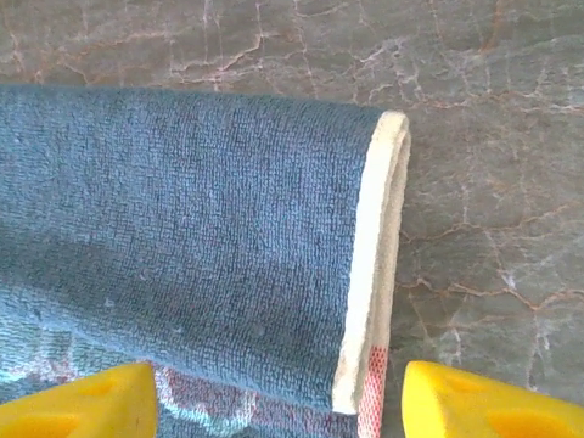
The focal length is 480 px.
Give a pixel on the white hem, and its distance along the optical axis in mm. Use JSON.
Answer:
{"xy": [371, 259], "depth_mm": 133}

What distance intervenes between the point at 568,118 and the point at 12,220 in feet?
0.639

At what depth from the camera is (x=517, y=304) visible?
0.143 m

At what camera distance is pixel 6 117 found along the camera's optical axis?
175mm

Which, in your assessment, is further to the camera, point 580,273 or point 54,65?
point 54,65

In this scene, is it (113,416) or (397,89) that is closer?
(113,416)

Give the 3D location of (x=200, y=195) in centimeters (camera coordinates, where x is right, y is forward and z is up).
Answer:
(-3.0, 15.5, 0.8)

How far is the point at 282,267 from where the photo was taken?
14.5 cm

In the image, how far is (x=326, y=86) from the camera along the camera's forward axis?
164 mm

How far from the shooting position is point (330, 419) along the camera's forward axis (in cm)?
14.8

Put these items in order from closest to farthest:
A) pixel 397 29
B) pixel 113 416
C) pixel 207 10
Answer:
pixel 113 416
pixel 397 29
pixel 207 10

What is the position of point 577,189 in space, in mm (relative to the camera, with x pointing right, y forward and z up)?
(83, 140, 9)

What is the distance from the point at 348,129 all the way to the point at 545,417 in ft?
0.293

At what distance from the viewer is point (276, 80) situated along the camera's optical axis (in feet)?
0.556

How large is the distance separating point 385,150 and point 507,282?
0.182ft

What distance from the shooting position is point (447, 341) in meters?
0.147

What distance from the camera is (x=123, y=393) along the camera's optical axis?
77 millimetres

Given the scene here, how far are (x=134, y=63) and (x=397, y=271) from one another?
130mm
